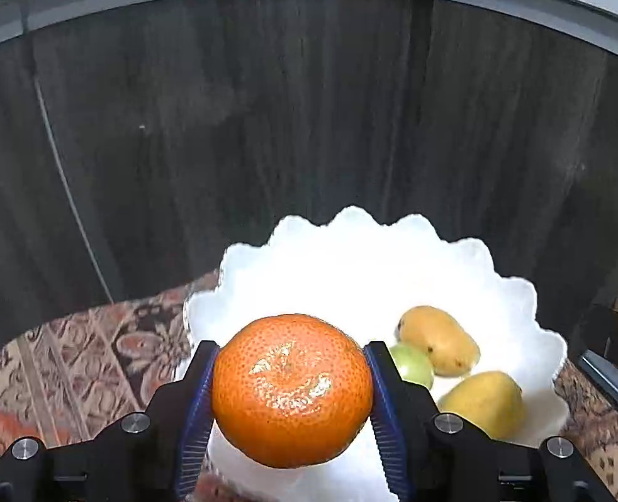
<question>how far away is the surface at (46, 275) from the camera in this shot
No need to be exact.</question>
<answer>The surface at (46, 275) sits about 36 cm away.</answer>
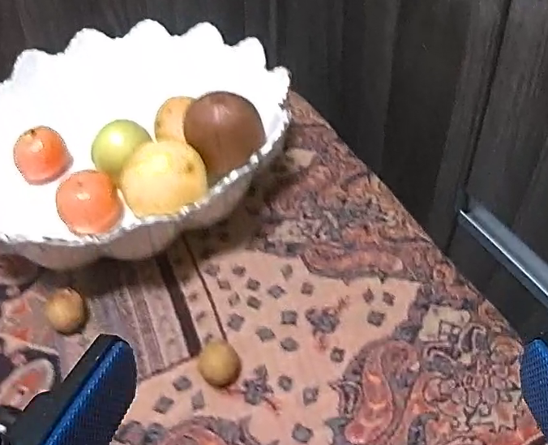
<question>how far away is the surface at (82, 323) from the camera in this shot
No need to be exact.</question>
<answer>The surface at (82, 323) sits about 29 cm away.</answer>
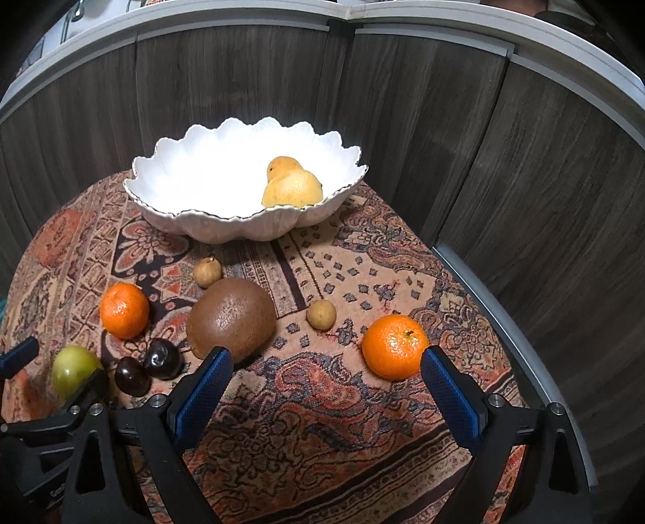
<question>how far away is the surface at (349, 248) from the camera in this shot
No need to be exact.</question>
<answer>The surface at (349, 248) sits about 25 cm away.</answer>
